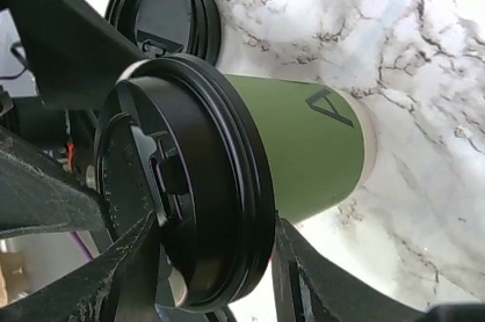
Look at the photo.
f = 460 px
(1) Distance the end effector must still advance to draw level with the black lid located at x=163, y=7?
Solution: Roughly 0.206 metres
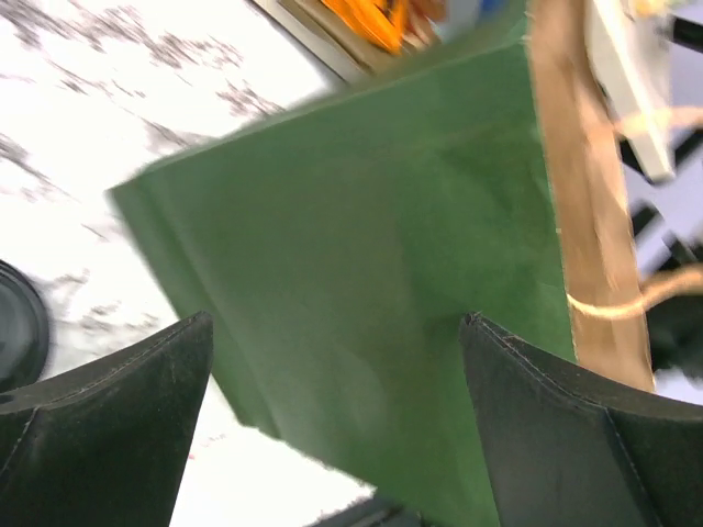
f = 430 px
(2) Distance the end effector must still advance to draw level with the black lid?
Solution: Roughly 0.050 metres
